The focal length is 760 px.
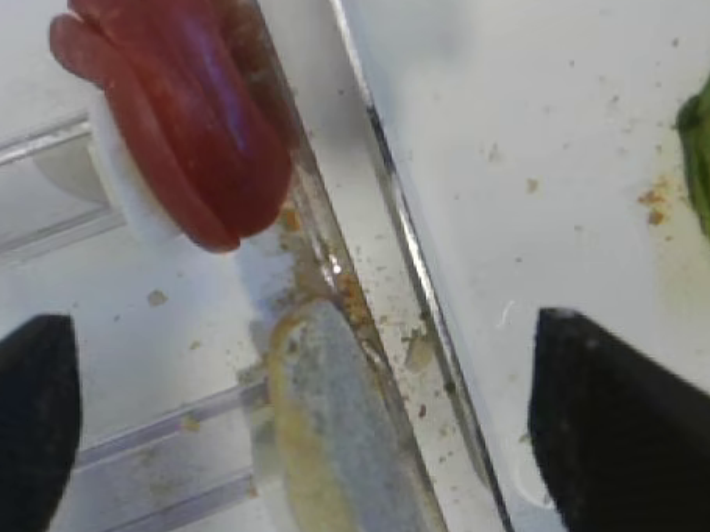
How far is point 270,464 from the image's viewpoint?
0.222m

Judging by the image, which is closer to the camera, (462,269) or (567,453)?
(567,453)

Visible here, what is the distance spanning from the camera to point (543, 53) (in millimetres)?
240

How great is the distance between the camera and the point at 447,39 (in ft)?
0.768

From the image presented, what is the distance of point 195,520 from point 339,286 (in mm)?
93

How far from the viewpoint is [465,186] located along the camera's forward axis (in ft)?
0.811

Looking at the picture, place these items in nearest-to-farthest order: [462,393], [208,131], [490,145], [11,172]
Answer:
[208,131], [11,172], [490,145], [462,393]

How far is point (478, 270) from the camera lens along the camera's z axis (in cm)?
25.5

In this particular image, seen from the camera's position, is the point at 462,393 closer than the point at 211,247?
No

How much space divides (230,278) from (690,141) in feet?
0.501

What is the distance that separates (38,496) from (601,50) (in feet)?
0.683

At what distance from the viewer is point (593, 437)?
0.341 ft

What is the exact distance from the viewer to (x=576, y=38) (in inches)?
9.47

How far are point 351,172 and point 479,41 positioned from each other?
5.7cm

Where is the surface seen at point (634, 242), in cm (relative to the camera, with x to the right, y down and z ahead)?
(9.2, -0.8, 26.1)

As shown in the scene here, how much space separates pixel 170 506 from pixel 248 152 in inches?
5.39

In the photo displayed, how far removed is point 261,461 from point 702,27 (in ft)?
0.628

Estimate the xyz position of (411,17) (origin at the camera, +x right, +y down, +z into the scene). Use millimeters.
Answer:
(17, -76, 230)

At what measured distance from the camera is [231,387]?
0.835 ft

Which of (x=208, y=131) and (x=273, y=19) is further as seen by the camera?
(x=273, y=19)

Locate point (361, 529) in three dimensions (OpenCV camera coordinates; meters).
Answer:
(0.001, 0.056, 0.171)

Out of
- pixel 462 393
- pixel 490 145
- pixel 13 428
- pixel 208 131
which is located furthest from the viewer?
pixel 462 393

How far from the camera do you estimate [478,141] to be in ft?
0.800
